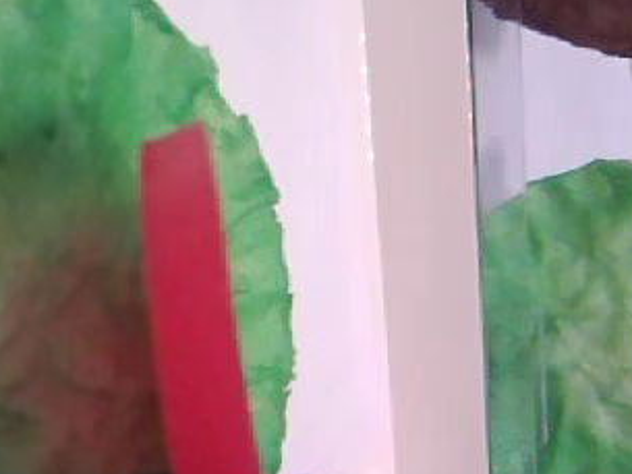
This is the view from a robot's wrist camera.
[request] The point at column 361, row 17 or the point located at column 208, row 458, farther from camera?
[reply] the point at column 361, row 17
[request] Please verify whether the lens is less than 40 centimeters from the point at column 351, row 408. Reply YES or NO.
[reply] YES
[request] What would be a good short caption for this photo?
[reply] Red strip over leafy green rounds
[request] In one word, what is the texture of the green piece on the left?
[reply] Wrinkled
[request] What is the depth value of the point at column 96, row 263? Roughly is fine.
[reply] 16 centimeters
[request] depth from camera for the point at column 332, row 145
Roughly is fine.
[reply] 25 centimeters
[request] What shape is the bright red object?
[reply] It is a long, narrow strip with a slight curve.
